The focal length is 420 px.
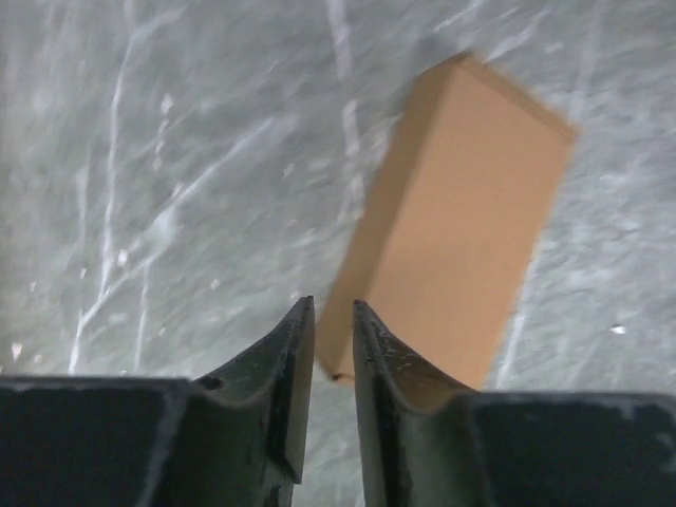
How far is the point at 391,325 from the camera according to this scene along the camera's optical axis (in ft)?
0.702

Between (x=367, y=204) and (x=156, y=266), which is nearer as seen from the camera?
(x=156, y=266)

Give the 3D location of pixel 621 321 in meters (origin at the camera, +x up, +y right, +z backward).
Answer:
(-0.056, 0.244, -0.350)

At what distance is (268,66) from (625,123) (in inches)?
11.02

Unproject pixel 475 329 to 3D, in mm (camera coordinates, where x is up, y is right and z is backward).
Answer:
(-41, 79, -233)

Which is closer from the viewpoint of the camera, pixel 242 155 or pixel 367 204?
pixel 242 155

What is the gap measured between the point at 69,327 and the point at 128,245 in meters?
0.052

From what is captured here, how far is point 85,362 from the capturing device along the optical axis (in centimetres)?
21.6

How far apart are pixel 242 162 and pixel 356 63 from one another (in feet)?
0.293

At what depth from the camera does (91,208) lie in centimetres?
20.7

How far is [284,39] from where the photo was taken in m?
0.227

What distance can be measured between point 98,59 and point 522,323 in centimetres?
31.7

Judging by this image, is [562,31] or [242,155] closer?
[242,155]

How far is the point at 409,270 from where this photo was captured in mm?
214

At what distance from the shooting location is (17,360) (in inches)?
8.07

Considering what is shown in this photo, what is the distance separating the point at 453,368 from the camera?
0.231 m

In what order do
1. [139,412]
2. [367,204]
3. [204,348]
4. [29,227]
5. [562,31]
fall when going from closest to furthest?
[139,412], [29,227], [204,348], [367,204], [562,31]

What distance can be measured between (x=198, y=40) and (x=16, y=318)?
16.7 centimetres

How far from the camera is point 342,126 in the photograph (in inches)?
9.62

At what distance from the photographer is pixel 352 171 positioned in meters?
0.250

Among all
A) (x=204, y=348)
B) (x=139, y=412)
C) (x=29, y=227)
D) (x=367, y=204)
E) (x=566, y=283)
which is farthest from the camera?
(x=566, y=283)

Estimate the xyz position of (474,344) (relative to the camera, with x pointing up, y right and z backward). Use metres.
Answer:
(-0.050, 0.078, -0.235)

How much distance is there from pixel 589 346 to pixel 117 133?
1.227 ft
